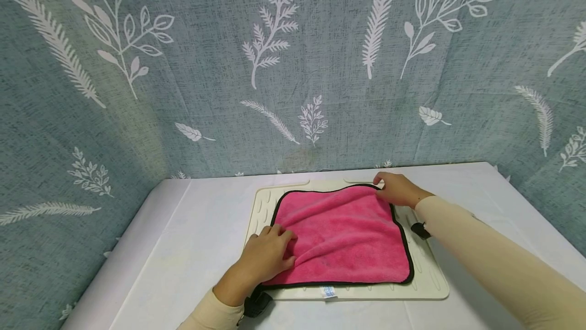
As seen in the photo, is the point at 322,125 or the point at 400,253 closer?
the point at 400,253

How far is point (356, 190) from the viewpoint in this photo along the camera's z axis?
1.844 feet

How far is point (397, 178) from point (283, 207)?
0.932 feet

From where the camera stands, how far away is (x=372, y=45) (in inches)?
18.27

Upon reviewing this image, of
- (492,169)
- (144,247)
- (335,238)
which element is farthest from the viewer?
(492,169)

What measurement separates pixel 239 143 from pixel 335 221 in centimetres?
34.0

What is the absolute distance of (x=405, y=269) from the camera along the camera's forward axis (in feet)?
1.382

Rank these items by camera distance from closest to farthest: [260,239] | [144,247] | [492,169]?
[260,239] → [144,247] → [492,169]

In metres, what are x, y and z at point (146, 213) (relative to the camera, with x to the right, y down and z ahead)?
(-0.421, 0.147, 0.607)

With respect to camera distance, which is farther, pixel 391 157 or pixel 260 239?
pixel 391 157

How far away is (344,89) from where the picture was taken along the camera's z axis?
0.521 m

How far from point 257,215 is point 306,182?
16.7cm

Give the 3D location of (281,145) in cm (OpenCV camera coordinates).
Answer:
(-5.1, -6.0, 62.0)

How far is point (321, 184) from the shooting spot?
24.72 inches

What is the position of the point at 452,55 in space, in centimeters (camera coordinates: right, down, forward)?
(32.9, -26.1, 47.8)

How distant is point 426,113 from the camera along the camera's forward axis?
561 millimetres

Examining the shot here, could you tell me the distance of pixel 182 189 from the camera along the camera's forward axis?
666mm

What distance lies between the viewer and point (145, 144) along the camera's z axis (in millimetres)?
606

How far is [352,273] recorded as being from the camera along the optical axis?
0.421 m

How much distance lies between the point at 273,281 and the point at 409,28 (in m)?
0.616

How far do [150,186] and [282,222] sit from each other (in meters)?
0.436

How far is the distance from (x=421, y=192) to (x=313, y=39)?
0.398 m
